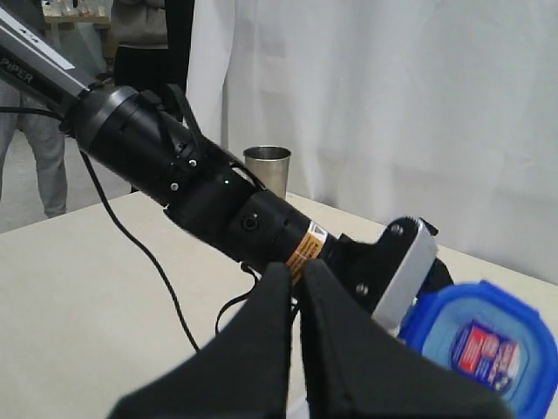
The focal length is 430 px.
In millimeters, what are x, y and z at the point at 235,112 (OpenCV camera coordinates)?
(-99, -188, 1008)

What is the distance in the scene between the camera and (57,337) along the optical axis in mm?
543

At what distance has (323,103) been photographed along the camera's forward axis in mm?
858

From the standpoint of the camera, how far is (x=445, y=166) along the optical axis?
0.747 metres

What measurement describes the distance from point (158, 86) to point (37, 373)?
5.897ft

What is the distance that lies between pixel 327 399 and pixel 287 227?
0.233 meters

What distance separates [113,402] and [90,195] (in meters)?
2.534

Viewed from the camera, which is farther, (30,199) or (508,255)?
(30,199)

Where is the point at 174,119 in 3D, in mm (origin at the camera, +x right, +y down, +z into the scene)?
(-74, -52, 307)

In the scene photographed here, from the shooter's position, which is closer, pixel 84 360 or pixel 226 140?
pixel 84 360

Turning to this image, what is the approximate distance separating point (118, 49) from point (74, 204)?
1.033m

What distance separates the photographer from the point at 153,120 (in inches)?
11.52

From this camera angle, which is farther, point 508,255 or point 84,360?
point 508,255

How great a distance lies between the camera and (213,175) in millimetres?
297

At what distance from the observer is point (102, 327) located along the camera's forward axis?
1.834 ft

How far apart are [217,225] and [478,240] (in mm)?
597

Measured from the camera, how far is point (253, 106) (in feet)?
3.169

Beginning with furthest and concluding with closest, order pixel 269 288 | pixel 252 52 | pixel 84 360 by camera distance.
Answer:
pixel 252 52
pixel 84 360
pixel 269 288

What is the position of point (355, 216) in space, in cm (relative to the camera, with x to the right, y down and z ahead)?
(15.8, 5.0, 88.1)

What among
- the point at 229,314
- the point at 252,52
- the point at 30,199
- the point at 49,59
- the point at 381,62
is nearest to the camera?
the point at 49,59

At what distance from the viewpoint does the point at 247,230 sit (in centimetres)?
30.0

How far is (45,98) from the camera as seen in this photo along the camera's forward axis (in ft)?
0.961

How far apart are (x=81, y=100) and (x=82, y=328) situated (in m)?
0.375
